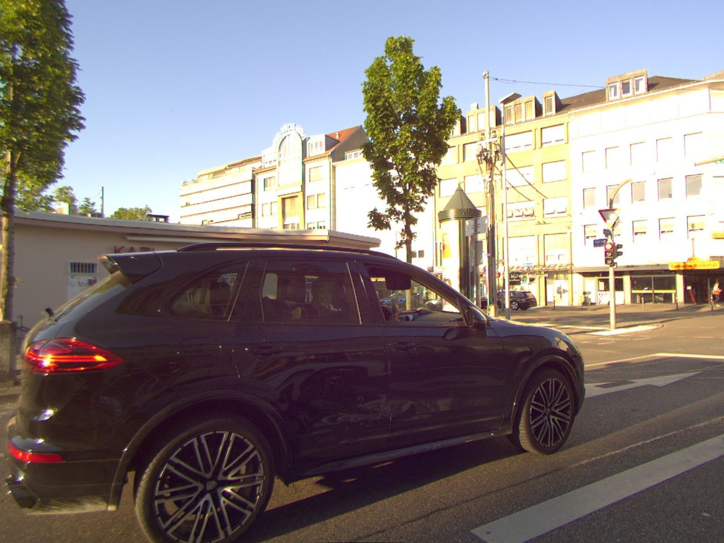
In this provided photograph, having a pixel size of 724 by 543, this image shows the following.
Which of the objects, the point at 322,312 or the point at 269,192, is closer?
the point at 322,312

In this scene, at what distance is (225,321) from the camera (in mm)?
2631

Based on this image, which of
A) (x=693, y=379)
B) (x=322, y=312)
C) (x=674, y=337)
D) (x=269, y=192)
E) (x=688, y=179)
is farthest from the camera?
(x=269, y=192)

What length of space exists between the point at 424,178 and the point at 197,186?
64.0m

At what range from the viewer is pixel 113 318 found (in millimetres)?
2406

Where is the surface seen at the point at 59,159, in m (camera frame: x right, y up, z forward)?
(-5.55, 1.98, 8.23)

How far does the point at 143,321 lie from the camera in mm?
2395

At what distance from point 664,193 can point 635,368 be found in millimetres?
40646

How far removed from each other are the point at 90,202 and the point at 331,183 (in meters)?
25.5

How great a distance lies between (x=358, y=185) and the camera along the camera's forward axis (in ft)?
171

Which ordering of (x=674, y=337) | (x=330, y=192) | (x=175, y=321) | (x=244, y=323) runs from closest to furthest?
(x=175, y=321) < (x=244, y=323) < (x=674, y=337) < (x=330, y=192)

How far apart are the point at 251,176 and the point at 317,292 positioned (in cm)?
6283

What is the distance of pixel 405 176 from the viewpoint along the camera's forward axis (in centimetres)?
1178

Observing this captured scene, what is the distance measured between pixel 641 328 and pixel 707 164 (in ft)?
84.8

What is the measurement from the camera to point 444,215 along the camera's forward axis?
56.9 ft

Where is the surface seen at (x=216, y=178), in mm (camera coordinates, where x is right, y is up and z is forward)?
(-21705, 13348, 66470)

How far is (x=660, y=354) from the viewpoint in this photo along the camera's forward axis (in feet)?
30.1

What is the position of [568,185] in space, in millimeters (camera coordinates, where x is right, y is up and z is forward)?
(18211, 7282, 39222)

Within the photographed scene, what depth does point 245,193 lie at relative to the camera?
62723mm

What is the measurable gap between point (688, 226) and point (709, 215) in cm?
154

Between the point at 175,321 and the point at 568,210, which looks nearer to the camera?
the point at 175,321

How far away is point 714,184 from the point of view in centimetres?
3356
